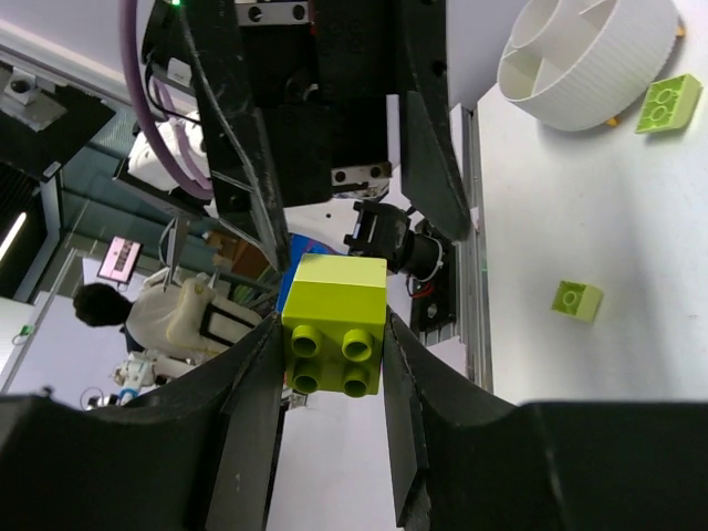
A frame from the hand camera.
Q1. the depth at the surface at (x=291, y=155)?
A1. approx. 21.1 centimeters

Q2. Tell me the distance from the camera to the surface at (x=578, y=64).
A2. approx. 37.5 centimeters

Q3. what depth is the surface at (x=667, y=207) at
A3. approx. 36.0 centimeters

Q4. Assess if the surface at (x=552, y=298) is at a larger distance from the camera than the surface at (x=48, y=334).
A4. no

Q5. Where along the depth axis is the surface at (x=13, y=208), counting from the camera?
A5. approx. 395.1 centimeters

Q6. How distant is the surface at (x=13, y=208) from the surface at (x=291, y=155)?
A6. approx. 489.4 centimeters

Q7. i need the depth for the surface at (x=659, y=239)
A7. approx. 35.6 centimeters

